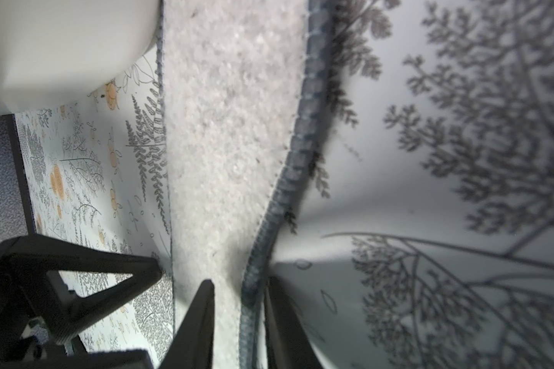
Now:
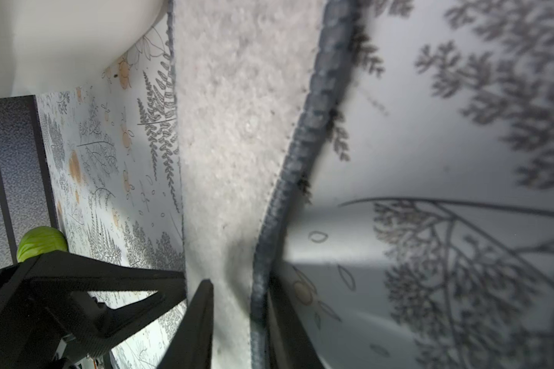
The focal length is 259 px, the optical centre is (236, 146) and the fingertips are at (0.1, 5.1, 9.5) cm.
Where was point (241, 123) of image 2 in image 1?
[229, 165]
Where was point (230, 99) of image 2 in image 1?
[218, 142]
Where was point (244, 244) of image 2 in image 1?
[233, 272]
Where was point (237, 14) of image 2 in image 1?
[225, 68]
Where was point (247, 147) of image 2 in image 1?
[235, 186]
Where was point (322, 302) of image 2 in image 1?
[307, 323]
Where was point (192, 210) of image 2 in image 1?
[181, 235]
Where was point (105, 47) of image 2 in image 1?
[95, 77]
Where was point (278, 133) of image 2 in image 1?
[263, 180]
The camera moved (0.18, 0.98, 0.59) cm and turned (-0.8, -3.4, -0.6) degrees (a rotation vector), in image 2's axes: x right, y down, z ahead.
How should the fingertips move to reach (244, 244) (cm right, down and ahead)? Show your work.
Same point in image 1: (233, 272)
Lens distortion: small, but non-square pixels can throw off triangulation
Estimated depth ≈ 9.5 cm
Right of the camera ≈ 0.3 cm
Down from the camera ≈ 3.4 cm
Offset = (right, down, depth) − fingertips = (0.3, 3.4, 9.5) − (0.1, 5.1, 9.5) = (0.2, -1.7, 0.0) cm
Would closing now pinch that exact spot? maybe
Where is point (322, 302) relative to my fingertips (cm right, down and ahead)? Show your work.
Same point in image 1: (307, 323)
Lens distortion: small, but non-square pixels can throw off triangulation
Estimated depth ≈ 8.0 cm
Right of the camera ≈ 2.7 cm
Down from the camera ≈ 4.5 cm
Offset = (right, down, depth) − fingertips = (2.7, 4.5, 8.0) − (0.1, 5.1, 9.5) = (2.6, -0.6, -1.5) cm
Would closing now pinch that exact spot? maybe
